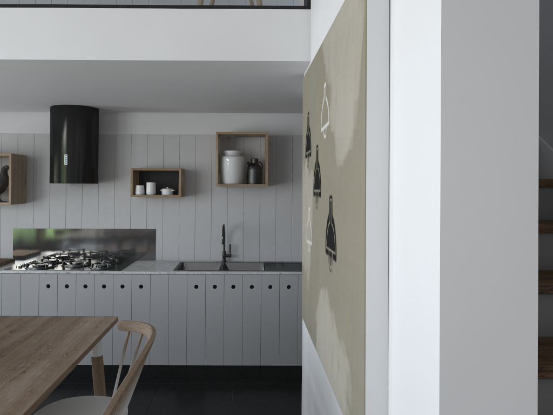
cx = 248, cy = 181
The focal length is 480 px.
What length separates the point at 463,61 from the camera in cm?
85

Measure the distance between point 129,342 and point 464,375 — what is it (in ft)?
11.5

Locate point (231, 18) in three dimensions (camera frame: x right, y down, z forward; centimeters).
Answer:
(-10, -90, 262)

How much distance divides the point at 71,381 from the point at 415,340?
12.0 feet

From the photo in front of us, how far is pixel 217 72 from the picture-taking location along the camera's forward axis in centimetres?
289

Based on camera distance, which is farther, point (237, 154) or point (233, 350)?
point (237, 154)

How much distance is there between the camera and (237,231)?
451cm

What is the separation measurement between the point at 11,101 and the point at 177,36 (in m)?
2.05

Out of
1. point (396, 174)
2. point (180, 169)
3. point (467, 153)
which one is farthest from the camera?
point (180, 169)

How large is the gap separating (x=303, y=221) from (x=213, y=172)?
2.22m

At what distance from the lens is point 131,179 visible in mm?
4267

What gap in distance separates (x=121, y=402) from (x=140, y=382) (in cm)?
233

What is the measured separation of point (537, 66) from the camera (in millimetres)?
853

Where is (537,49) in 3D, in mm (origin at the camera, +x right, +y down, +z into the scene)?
(515, -235, 852)

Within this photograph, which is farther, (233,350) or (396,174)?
(233,350)

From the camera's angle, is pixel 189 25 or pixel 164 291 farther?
pixel 164 291

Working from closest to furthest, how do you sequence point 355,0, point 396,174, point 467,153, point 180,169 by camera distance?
point 467,153 → point 396,174 → point 355,0 → point 180,169

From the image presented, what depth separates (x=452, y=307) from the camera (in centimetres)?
85

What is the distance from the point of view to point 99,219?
14.8 ft

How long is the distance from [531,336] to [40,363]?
177 cm

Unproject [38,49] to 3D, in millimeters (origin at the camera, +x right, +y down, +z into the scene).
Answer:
(-1158, -723, 2616)

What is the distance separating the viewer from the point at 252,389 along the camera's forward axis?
376 cm

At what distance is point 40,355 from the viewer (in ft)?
6.59
